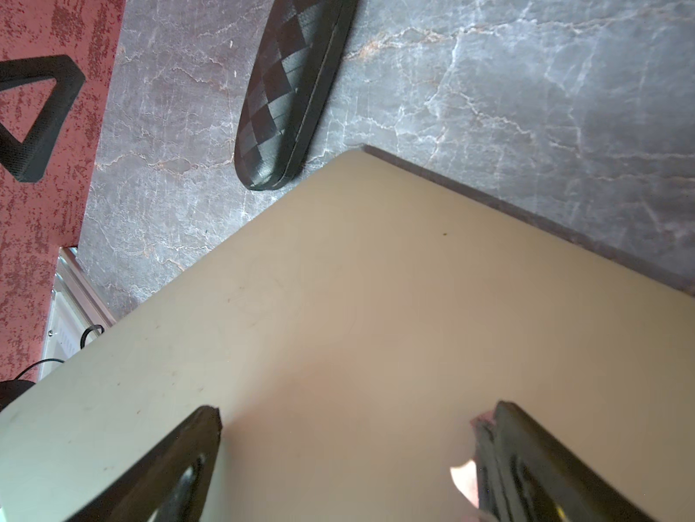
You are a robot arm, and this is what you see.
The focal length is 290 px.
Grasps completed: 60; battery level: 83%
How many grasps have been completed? 60 grasps have been completed.
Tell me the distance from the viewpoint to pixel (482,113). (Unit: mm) 171mm
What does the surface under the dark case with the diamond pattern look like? It is a grey, marble-look surface with pale and rusty veins running through it.
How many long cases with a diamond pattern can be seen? There is one long case with a diamond pattern.
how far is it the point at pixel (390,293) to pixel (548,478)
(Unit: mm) 82mm
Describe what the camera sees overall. A large, flat beige item with a dark edge fills much of the view, with dark gripper fingers at the bottom. Beyond it, a long dark case with a checkered diamond pattern rests on a grey marble-look surface. On the left there is a mottled red area with part of a black angular frame in front of it.
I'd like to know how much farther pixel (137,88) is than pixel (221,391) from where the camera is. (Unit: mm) 253mm
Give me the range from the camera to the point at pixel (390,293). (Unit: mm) 138mm
